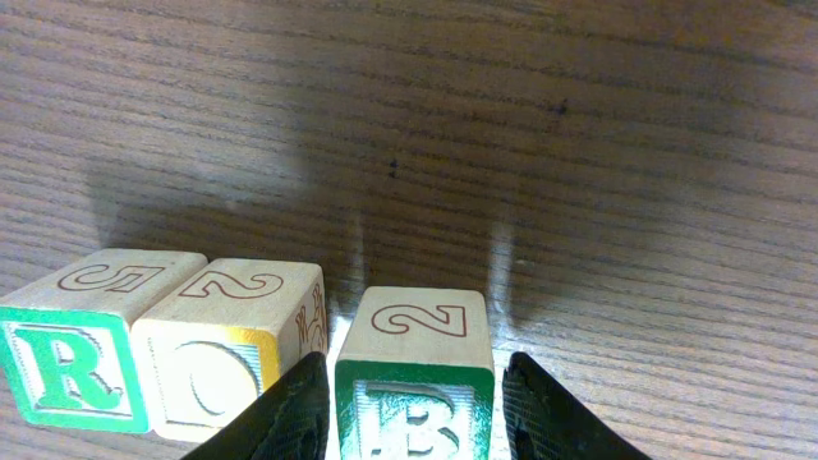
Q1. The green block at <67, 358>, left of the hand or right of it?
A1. left

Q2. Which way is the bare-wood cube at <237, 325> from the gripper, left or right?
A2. left

